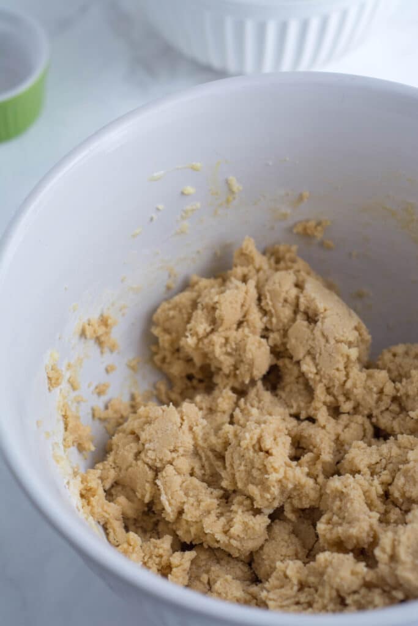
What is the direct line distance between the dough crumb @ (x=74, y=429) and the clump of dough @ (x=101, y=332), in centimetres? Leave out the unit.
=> 5
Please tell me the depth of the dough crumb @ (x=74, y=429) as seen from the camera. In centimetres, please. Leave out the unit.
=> 52
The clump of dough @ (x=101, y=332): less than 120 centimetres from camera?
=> yes
